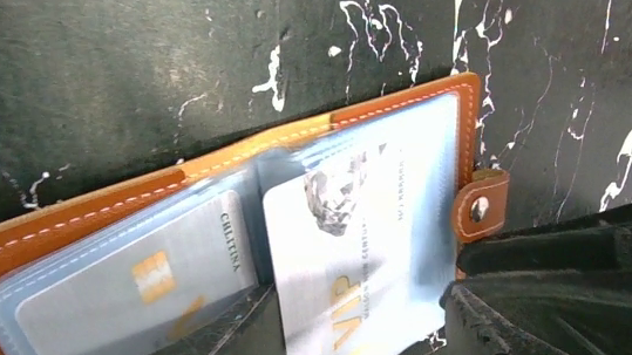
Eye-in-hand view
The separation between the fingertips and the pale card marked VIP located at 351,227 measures two centimetres.
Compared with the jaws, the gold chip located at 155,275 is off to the left.
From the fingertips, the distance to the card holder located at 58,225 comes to eight centimetres.
